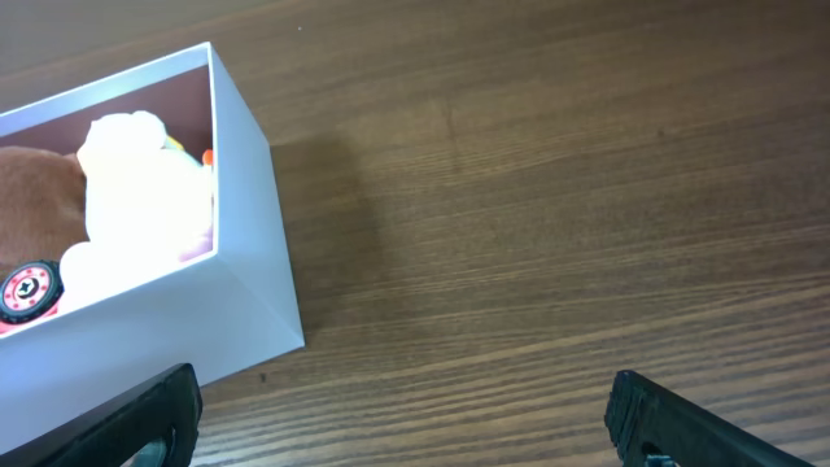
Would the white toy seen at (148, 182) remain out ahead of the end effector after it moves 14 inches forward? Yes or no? No
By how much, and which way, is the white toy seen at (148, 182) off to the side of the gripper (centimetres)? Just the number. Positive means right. -14
